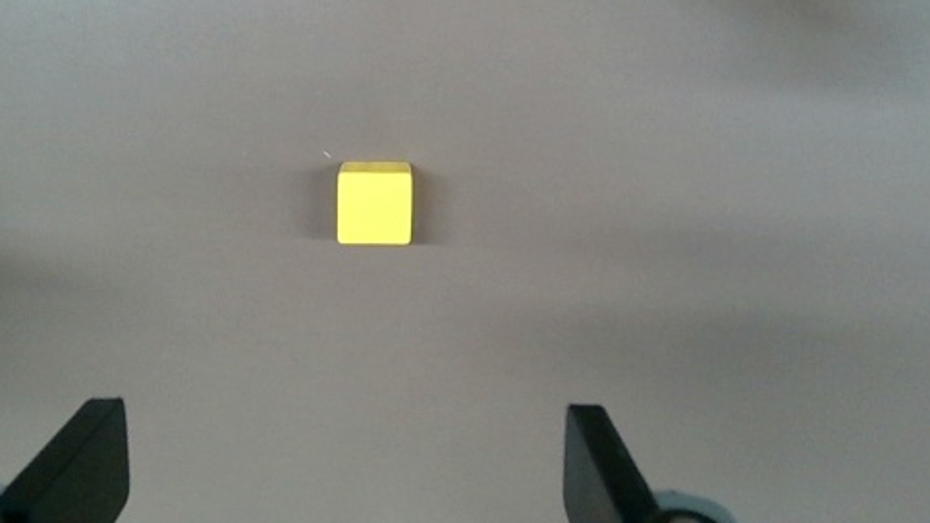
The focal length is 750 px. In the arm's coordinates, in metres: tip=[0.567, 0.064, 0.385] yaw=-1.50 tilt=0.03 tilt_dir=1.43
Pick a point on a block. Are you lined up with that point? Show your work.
Block: at (375, 203)
Where the gripper would land: (398, 185)
Error right in the picture ~ -0.016 m
Error up in the picture ~ -0.013 m
Picture right, in the arm's axes = (cos(yaw), sin(yaw)) = (cos(-1.50), sin(-1.50)) = (0.071, -0.997)
Picture up, in the arm's axes = (-sin(yaw), cos(yaw)) = (0.997, 0.071)
Move = error right * picture right + error up * picture up = -0.016 * (0.071, -0.997) + (-0.013) * (0.997, 0.071) = (-0.014, 0.015) m
Target = tip + move = (0.567, 0.064) + (-0.014, 0.015) = (0.553, 0.079) m
Distance to move = sqrt((-0.014)**2 + 0.015**2) = 0.021 m
Lined up (within 0.02 m)? 0.021 >= 0.02, so no
